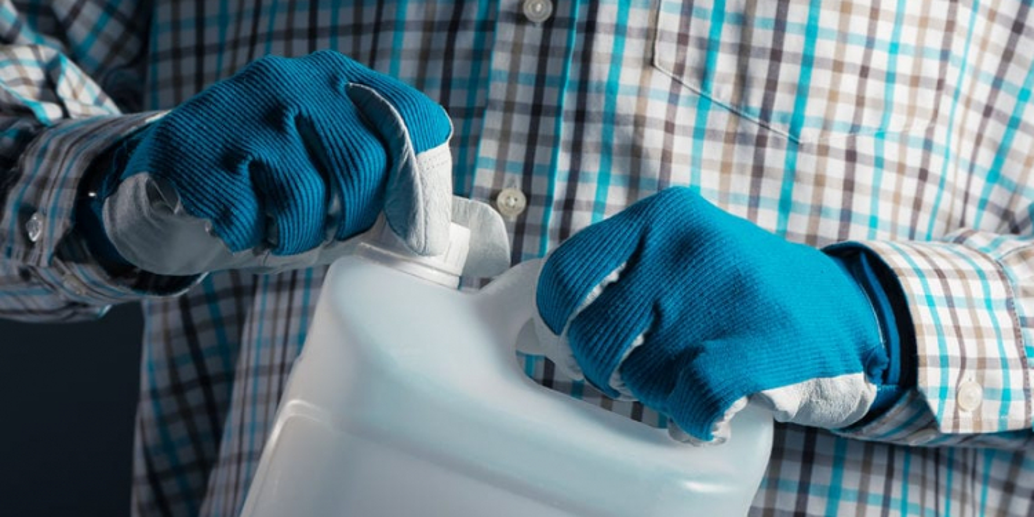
- Give me the range from the camera to the jug cap at pixel (414, 262). (Unit: centimetres) Answer in JSON.
- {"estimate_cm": 72.9}
- Find the depth of the plastic jug handle at pixel (516, 305). (Unit: centimetres) Answer in JSON.
- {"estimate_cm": 73.4}
- Say the depth of the glove cuff at pixel (885, 319). (Unit: centimetres) Answer in JSON.
- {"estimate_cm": 79.3}
- Estimate the distance from the camera to the blue work glove at pixel (290, 171). (Unit: centimetres) Answer in JSON.
- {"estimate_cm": 70.2}
- How far back from the lens is the spot at pixel (69, 7) in centimetres? Answer in JSON.
- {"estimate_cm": 100.7}
